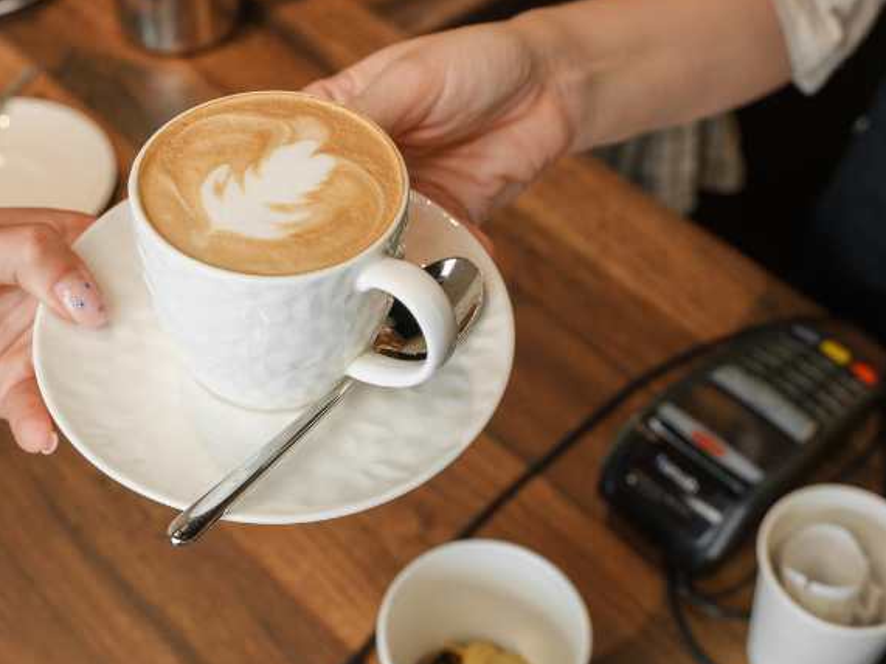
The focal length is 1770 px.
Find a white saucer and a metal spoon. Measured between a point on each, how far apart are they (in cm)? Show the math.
White saucer: pixel (214, 436), depth ≈ 58.4 cm
Metal spoon: pixel (298, 427), depth ≈ 58.1 cm
Gap across the image ≈ 2.8 cm
Depth gap = 58.4 - 58.1 = 0.3 cm
Straight-line distance = √(gap across the image² + depth gap²) = √(2.8² + 0.3²) = 2.8 cm
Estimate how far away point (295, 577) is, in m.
0.739
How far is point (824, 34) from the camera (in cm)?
83.1
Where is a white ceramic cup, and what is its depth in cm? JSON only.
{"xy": [289, 315], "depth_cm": 55.0}
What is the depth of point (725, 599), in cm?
73.1
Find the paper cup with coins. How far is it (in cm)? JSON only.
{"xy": [480, 663], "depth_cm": 65.9}
